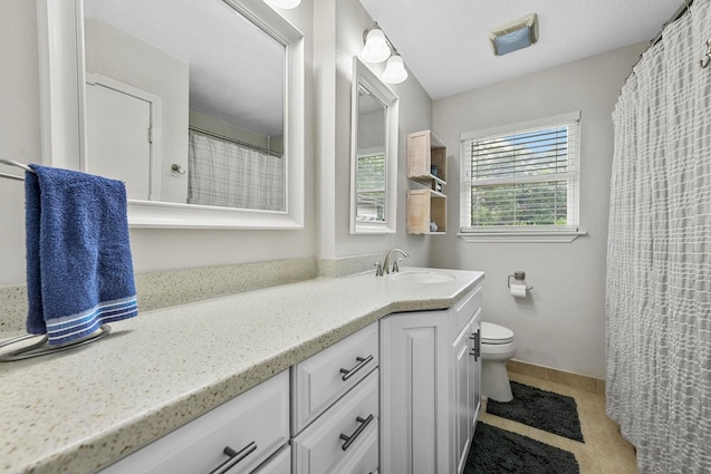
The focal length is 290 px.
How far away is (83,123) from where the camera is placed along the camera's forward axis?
69 cm

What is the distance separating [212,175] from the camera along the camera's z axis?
1.00 meters

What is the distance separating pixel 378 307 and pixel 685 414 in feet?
4.07

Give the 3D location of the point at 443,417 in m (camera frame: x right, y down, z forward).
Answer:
(0.31, 0.64, 1.02)

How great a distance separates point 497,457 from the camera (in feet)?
4.59

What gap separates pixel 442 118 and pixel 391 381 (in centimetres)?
240

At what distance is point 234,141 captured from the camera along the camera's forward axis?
42.6 inches

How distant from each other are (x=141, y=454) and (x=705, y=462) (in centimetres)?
167

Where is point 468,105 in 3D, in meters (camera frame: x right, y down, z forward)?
(0.99, -1.15, 2.52)

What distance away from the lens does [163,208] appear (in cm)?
85

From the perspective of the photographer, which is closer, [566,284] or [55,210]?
[55,210]

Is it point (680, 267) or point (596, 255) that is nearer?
point (680, 267)

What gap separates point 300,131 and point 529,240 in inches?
75.1

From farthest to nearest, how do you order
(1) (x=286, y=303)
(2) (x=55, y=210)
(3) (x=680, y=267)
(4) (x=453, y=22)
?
(4) (x=453, y=22)
(3) (x=680, y=267)
(1) (x=286, y=303)
(2) (x=55, y=210)

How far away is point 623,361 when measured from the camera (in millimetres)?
1534

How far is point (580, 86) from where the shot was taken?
207 centimetres

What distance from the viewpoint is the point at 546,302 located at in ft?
7.12

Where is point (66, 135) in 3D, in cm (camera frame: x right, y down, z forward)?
(-67, -24, 67)

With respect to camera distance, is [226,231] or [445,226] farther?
[445,226]

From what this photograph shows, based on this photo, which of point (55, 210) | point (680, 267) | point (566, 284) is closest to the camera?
point (55, 210)

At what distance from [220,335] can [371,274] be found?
104cm

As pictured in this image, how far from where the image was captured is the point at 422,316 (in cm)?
101

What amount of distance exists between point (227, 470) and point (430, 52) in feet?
7.87
